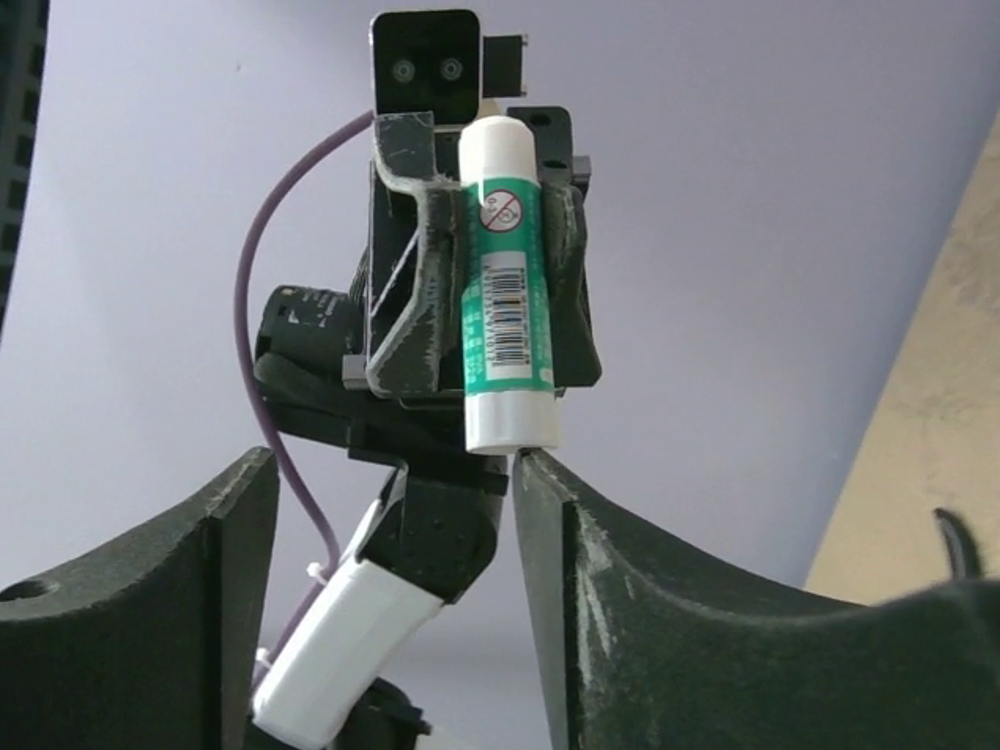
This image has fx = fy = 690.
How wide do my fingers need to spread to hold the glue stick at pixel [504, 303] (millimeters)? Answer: 16
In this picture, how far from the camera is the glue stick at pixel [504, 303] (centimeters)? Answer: 14.2
